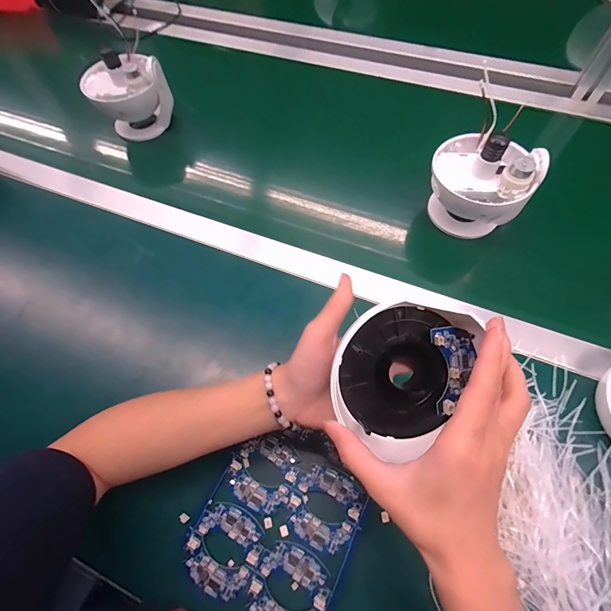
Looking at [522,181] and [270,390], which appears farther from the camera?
[522,181]

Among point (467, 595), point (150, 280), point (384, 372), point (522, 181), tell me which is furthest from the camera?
point (150, 280)

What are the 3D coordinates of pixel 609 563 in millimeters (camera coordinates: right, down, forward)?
(257, 218, 285)

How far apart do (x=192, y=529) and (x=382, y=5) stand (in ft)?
5.288

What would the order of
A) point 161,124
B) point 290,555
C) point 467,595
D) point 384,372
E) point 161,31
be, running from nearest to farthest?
point 467,595
point 384,372
point 290,555
point 161,124
point 161,31

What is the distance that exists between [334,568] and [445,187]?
405 millimetres

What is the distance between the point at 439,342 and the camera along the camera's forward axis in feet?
0.787

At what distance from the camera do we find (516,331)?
0.375 meters

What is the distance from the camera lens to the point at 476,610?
18.3cm

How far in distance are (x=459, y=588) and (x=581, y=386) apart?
0.891ft

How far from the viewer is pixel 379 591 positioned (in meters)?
0.292

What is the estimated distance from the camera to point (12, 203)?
497mm

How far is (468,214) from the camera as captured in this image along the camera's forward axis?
1.323ft

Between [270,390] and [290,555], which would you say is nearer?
[270,390]

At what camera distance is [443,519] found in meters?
0.186

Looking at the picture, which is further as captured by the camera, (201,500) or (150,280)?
(150,280)

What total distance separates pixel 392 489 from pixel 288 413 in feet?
0.298

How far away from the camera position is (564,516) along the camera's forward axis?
294 millimetres

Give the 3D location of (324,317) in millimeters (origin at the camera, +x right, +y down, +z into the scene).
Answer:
(14, 9, 243)

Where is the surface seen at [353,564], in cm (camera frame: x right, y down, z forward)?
(4.2, 22.6, 29.3)

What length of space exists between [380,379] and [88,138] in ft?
6.352

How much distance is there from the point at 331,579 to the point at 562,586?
0.621 feet

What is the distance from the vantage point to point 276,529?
30.5cm
